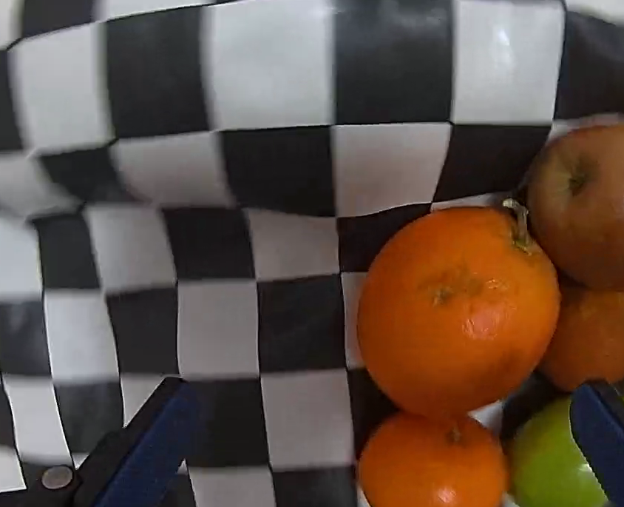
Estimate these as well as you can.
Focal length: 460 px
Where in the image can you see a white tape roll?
white tape roll not found

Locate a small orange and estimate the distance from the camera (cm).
x=432, y=473, 17 cm

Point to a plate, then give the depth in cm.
can't see any plate

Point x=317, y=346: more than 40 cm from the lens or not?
nope

